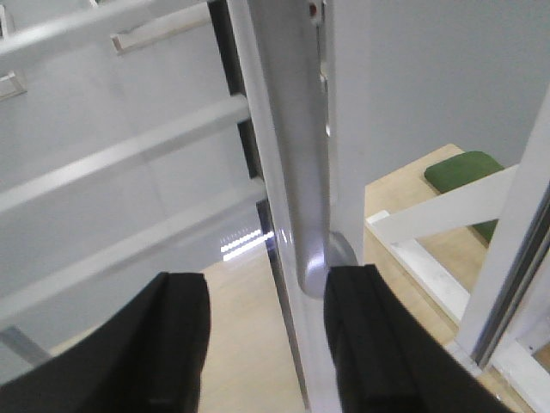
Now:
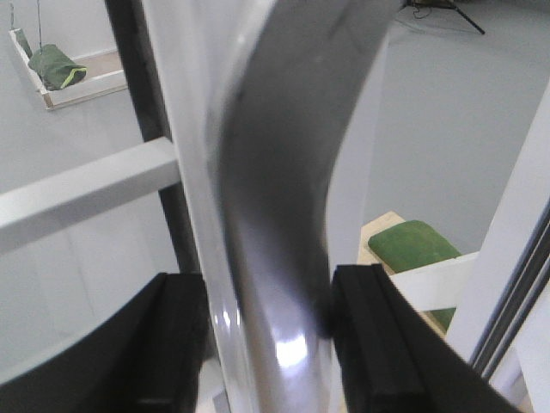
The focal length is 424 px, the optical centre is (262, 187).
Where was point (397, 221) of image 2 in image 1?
[455, 152]
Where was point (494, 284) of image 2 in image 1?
[537, 182]
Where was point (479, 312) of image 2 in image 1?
[523, 213]
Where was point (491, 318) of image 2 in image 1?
[534, 218]
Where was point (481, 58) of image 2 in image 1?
out of view
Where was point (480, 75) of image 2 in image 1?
out of view
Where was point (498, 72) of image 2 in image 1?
out of view
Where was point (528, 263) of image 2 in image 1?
out of view
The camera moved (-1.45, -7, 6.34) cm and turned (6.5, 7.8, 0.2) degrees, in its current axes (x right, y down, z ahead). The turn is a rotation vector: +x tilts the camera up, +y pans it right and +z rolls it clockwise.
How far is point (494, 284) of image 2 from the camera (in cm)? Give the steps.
In image 1: (537, 182)
Lens distortion: small
Without the rotation = (537, 182) rotated by (-6.5, -7.8, -0.2) degrees = (462, 228)
Disparity in y = 228 − 284 = -56 px
Pixels from centre = 228 − 187 = 41 px
Depth = (focal length × move down − pixels from centre × move ahead) ÷ disparity = (424 × (-7) − 41 × 6.34) ÷ (-56) = (-2968 − 259.94) ÷ (-56) = -3227.94 ÷ (-56) = 57.6 cm
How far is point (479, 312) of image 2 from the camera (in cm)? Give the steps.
In image 1: (523, 213)
Lens distortion: small
Without the rotation = (523, 213) rotated by (-6.5, -7.8, -0.2) degrees = (452, 258)
Disparity in y = 258 − 312 = -54 px
Pixels from centre = 258 − 187 = 71 px
Depth = (focal length × move down − pixels from centre × move ahead) ÷ disparity = (424 × (-7) − 71 × 6.34) ÷ (-54) = (-2968 − 450.14) ÷ (-54) = -3418.14 ÷ (-54) = 63.3 cm
